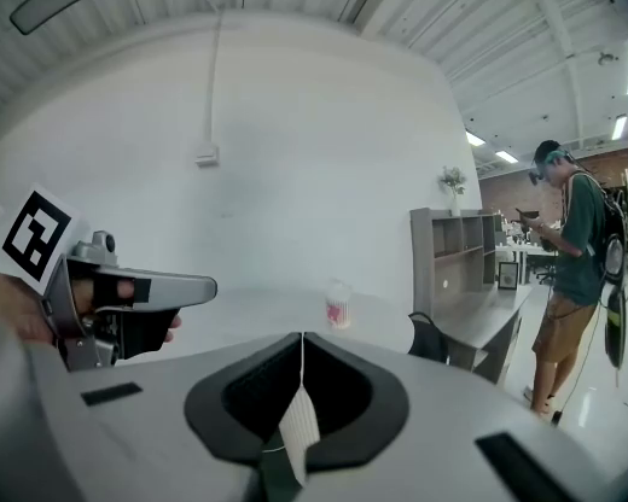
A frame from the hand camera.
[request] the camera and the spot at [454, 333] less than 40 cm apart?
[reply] No.
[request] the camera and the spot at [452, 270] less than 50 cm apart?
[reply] No.
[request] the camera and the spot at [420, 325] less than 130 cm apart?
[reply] Yes.
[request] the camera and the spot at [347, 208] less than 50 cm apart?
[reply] No.
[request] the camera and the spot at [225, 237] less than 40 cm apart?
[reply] No.
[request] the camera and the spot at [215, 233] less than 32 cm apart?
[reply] No.
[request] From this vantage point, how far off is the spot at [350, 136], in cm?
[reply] 82.5 cm.
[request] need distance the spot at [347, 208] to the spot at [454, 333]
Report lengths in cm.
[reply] 82.2 cm.
